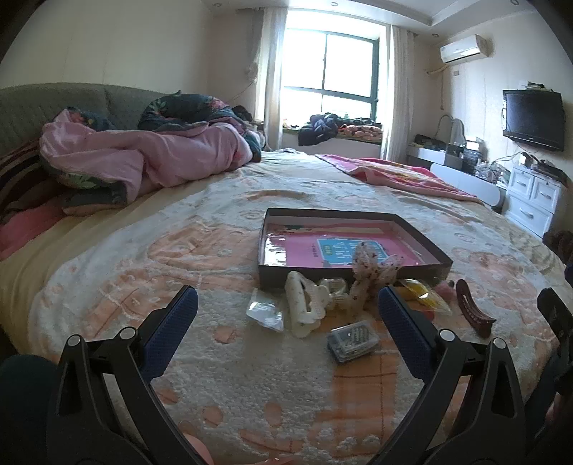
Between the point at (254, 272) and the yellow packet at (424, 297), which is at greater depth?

The point at (254, 272).

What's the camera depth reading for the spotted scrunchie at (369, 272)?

Approximately 238 mm.

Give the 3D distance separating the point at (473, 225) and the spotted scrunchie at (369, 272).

Approximately 593 mm.

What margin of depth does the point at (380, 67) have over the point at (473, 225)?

Approximately 2036 mm.

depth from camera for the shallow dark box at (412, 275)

Approximately 269 mm.

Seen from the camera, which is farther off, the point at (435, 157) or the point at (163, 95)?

The point at (435, 157).

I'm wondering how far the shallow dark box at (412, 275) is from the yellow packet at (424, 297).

Approximately 63 mm.

